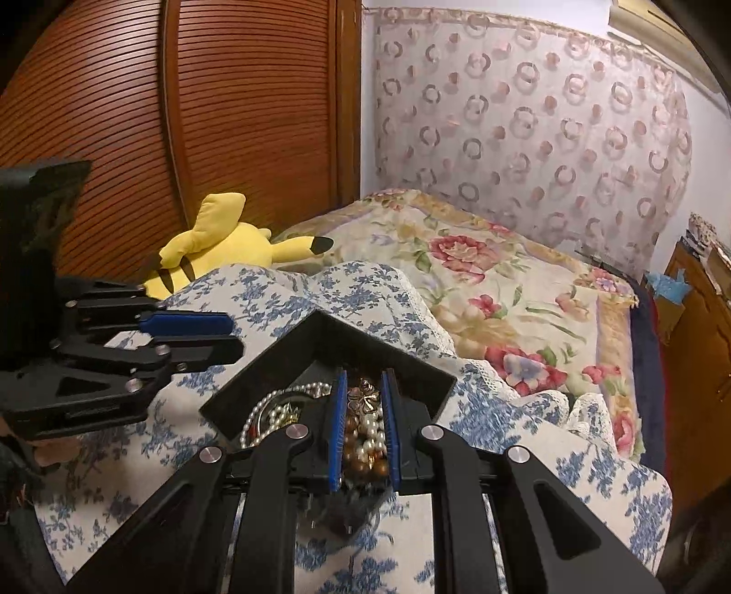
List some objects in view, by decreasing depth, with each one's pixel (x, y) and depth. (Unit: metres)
- floral bedspread: [543, 317], 0.713 m
- yellow plush toy: [217, 238], 0.577 m
- black open box: [313, 351], 0.247 m
- pearl necklace: [315, 390], 0.213 m

